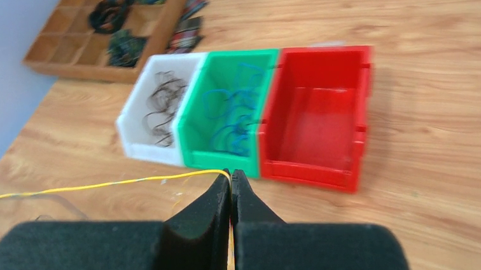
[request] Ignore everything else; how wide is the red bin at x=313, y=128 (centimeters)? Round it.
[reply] 12 centimetres.
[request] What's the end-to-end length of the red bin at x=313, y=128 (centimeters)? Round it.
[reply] 18 centimetres.
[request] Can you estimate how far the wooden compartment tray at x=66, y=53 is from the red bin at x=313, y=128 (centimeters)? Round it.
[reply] 62 centimetres.
